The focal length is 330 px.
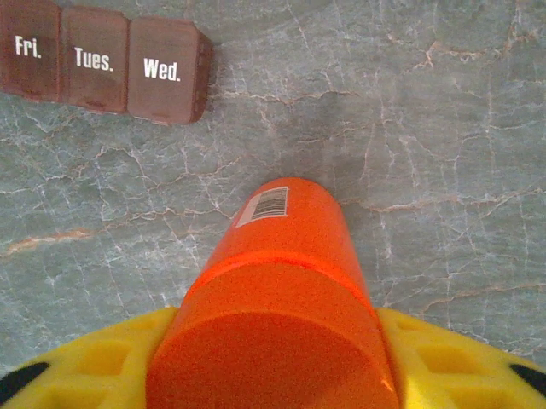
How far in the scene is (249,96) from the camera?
0.153 metres

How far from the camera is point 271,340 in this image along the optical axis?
0.064m

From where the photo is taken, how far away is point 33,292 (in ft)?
0.642

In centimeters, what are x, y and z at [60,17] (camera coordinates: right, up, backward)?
(-8.5, 7.3, -13.1)

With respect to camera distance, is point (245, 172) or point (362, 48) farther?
point (245, 172)

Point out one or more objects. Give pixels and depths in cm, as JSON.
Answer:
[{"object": "orange bottle", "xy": [281, 297], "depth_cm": 6.8}]

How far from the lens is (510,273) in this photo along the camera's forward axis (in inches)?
6.41

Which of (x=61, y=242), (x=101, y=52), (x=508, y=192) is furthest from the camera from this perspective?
(x=61, y=242)

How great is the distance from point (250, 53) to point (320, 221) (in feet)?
0.277

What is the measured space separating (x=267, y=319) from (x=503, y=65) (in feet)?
0.483

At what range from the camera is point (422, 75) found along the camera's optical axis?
14.4cm

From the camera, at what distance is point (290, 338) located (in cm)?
6.4

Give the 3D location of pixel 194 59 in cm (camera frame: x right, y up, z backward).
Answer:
(-3.2, 5.6, -13.0)

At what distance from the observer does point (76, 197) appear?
0.578 ft

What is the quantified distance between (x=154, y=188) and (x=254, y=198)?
6.2cm

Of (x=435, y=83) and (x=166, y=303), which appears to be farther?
(x=166, y=303)

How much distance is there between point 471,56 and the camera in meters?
0.140

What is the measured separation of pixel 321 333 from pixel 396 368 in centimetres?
2.4
